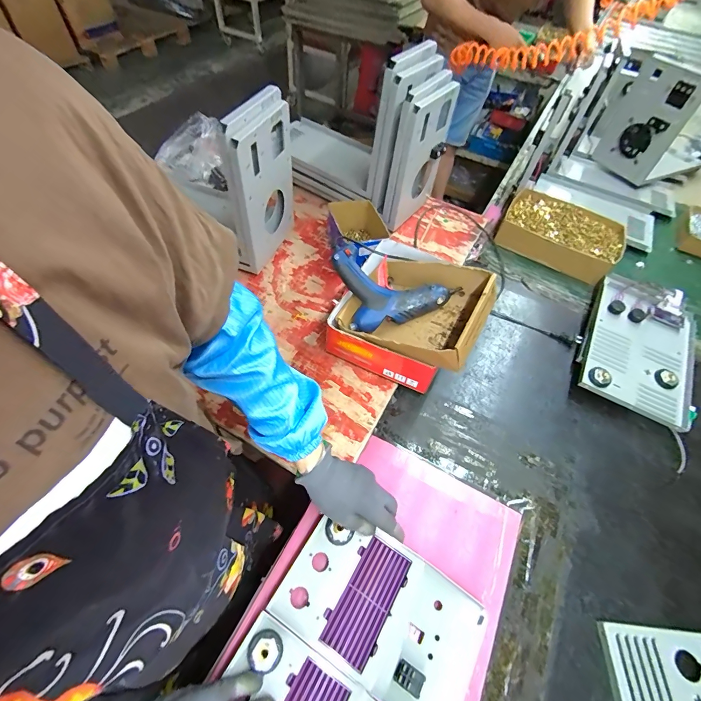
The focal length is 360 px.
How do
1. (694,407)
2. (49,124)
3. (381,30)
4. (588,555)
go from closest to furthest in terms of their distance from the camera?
(49,124) → (588,555) → (694,407) → (381,30)

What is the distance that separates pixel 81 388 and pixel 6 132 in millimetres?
123

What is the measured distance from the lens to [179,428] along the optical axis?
0.253m

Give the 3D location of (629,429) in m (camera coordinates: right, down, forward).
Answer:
(0.503, 0.143, 0.650)

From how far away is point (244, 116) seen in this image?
0.586m

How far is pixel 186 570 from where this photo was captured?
299 mm

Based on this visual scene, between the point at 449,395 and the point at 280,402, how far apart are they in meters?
0.349

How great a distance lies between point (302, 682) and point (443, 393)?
450 mm

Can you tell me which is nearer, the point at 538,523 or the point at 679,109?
the point at 538,523

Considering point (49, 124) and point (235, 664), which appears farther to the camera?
point (235, 664)

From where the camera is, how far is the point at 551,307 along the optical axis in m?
0.820

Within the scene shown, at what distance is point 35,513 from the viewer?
17.6 centimetres

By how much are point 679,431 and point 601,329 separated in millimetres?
222

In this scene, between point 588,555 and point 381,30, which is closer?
point 588,555

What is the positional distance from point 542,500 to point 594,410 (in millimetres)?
219

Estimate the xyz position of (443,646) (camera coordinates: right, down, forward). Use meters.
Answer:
(0.112, 0.353, 0.431)

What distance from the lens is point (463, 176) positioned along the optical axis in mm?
2383

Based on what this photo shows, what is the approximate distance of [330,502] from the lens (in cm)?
45.4

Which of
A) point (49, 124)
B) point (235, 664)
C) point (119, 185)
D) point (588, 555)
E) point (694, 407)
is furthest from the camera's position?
point (694, 407)

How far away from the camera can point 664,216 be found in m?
1.051

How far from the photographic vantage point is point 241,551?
0.421 meters

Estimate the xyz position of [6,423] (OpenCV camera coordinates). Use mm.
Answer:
(-148, 31, 155)

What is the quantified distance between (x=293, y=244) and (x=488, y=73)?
5.282 feet
